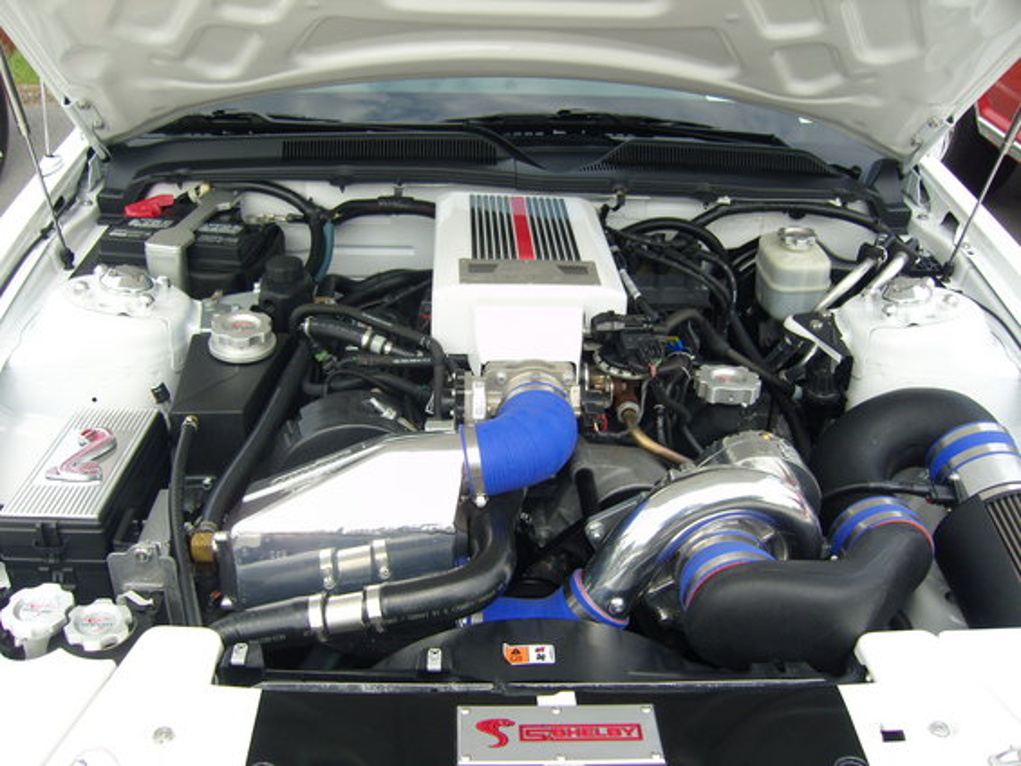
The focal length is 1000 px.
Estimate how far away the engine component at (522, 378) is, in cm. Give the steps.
Edges: (463, 393), (580, 386)
Physical size ≈ 15.5 cm
Apparent size = √((580 - 463)² + (393 - 386)²) = 117 px
Distance from the camera = focal length × physical size / apparent size = 1000 × 15.5 / 117 = 132.5 cm
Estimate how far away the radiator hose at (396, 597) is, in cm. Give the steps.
Edges: (212, 629), (523, 493)
Physical size ≈ 38.7 cm
Apparent size = √((523 - 212)² + (629 - 493)²) = 339 px
Distance from the camera = focal length × physical size / apparent size = 1000 × 38.7 / 339 = 114.2 cm
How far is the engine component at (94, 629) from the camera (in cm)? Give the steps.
Edges: (63, 626), (133, 626)
Physical size ≈ 7.2 cm
Apparent size = 133 - 63 = 70 px
Distance from the camera = focal length × physical size / apparent size = 1000 × 7.2 / 70 = 102.9 cm
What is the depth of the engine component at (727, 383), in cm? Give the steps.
Edges: (694, 382), (761, 388)
Physical size ≈ 8.6 cm
Apparent size = √((761 - 694)² + (388 - 382)²) = 67 px
Distance from the camera = focal length × physical size / apparent size = 1000 × 8.6 / 67 = 128.4 cm
